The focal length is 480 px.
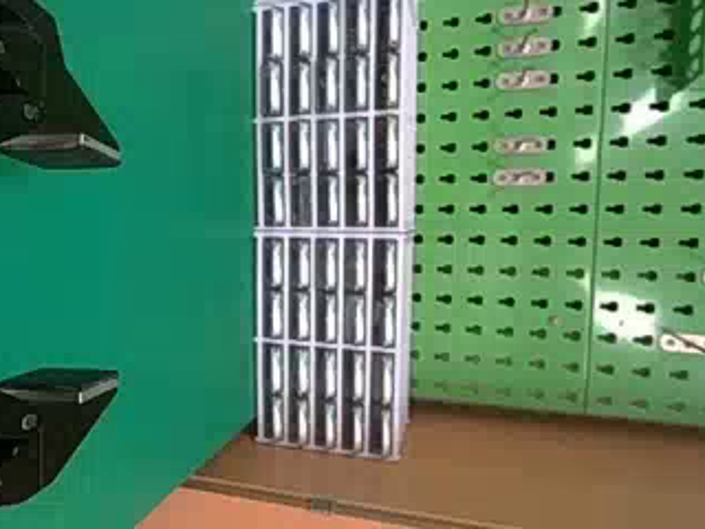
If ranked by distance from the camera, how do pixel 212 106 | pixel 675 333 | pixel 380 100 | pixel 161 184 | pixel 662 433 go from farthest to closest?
pixel 662 433, pixel 675 333, pixel 380 100, pixel 212 106, pixel 161 184

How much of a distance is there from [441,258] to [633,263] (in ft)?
0.93

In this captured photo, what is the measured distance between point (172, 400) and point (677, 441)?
0.77 metres

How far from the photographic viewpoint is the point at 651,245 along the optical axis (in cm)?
74.0

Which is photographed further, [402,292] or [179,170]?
[402,292]

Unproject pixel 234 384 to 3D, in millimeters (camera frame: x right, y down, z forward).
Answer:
(-169, 171, 666)

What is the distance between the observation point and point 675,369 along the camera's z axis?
74.1 centimetres

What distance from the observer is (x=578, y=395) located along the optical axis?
775 mm

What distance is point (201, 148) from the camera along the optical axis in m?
0.58

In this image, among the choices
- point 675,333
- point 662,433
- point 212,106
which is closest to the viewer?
point 212,106

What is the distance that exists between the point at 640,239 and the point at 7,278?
798 mm

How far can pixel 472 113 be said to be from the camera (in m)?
0.78

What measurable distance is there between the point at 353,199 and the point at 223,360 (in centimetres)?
28.7

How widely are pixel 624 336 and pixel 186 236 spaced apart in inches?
26.05

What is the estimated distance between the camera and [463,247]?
797 millimetres

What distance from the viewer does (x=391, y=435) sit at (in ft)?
2.26

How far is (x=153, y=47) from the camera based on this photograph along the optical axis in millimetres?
494

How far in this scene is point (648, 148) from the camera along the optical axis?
72.6cm

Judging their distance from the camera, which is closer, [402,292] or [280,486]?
[280,486]

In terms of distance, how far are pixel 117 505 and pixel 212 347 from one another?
21.3cm

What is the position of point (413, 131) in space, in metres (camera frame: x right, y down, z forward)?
(0.095, -0.213, 0.768)

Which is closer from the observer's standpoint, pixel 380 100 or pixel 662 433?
pixel 380 100

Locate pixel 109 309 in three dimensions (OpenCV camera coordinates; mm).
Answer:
(-232, 43, 437)
